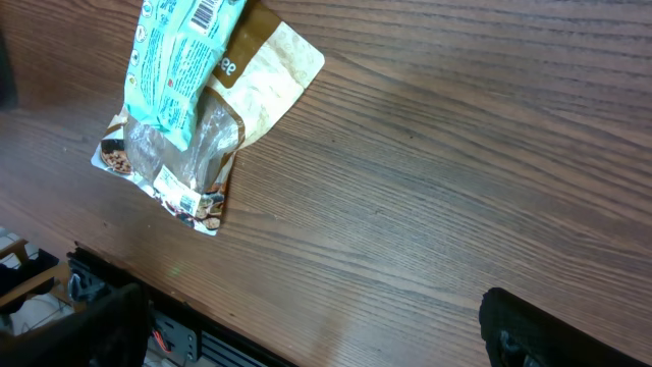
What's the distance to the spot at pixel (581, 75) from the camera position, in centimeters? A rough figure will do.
19 centimeters
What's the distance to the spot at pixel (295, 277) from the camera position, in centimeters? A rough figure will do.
35 centimeters
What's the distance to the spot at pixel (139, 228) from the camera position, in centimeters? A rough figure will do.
43 centimeters
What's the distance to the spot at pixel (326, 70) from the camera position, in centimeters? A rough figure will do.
25 centimeters
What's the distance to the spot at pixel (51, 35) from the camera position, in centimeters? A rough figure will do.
35 centimeters
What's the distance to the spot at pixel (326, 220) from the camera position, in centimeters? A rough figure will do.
30 centimeters
